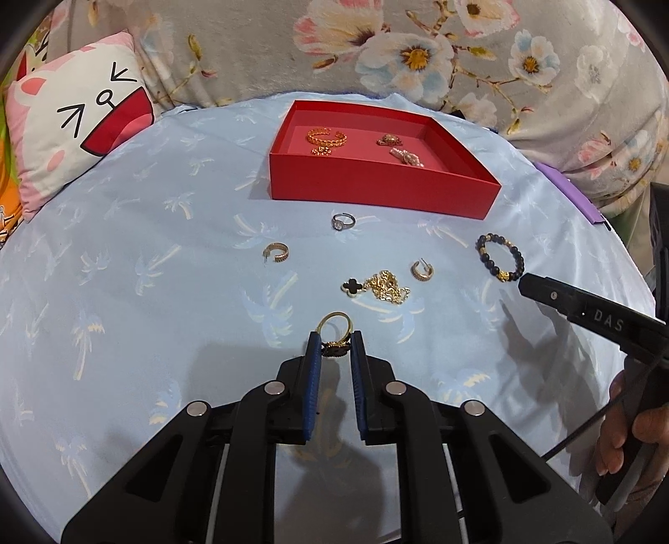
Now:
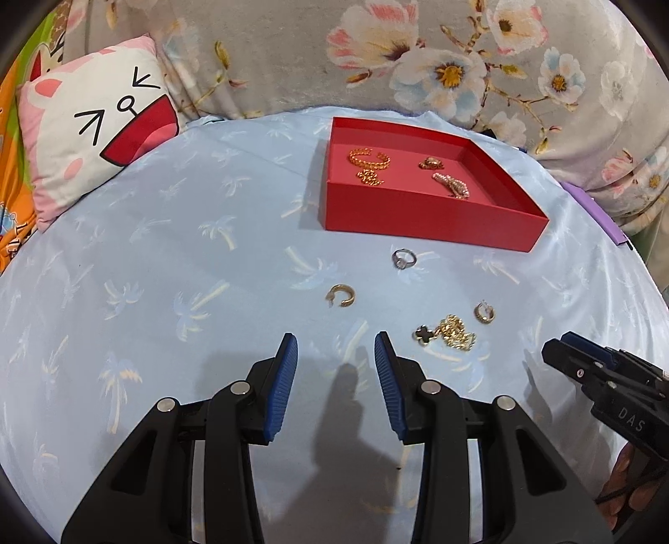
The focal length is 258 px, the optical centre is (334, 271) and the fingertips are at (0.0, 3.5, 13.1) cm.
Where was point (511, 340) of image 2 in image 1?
[452, 297]
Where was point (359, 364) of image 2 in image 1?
[285, 310]
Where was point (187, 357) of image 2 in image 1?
[142, 308]
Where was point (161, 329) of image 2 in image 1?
[124, 288]
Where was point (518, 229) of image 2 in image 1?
[470, 196]
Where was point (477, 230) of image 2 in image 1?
[425, 196]
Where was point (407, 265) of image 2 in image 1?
[344, 226]
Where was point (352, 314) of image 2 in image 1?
[284, 268]
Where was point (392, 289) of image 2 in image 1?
[327, 247]
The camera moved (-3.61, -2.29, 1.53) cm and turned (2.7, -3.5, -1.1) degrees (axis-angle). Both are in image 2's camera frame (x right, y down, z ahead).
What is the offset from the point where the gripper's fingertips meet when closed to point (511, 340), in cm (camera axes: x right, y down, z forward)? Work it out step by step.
Match in image 1: (452, 297)
Lens distortion: too large to triangulate
Estimated depth: about 15.9 cm
Right of the camera: about 13.6 cm
Down from the camera: about 5.2 cm
From the fingertips = (right, down, depth) - fingertips = (13.6, 5.2, 15.9) - (0.0, 3.5, 13.1) = (13.6, 1.7, 2.8) cm
Between the fingers? no
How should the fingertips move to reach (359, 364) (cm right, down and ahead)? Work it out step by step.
Match in image 1: (285, 310)
Lens distortion: small
With the camera's turn undone = (285, 310) rotated by (-2.7, 3.5, 1.1) degrees = (300, 321)
Disparity in x = 300 - 359 = -59 px
Pixels from centre = 300 - 334 = -34 px
Depth = (focal length * move right - pixels from centre * move ahead) / disparity = (258 * (-3.61) - (-34) * 1.53) / (-59) = (-931.38 - (-52.02)) / (-59) = -879.36 / (-59) = 14.9 cm
Right of the camera: about 1.5 cm
Down from the camera: about 5.6 cm
From the fingertips = (right, down, depth) - fingertips = (1.5, 5.6, 14.9) - (0.0, 3.5, 13.1) = (1.5, 2.1, 1.8) cm
Between the fingers? no
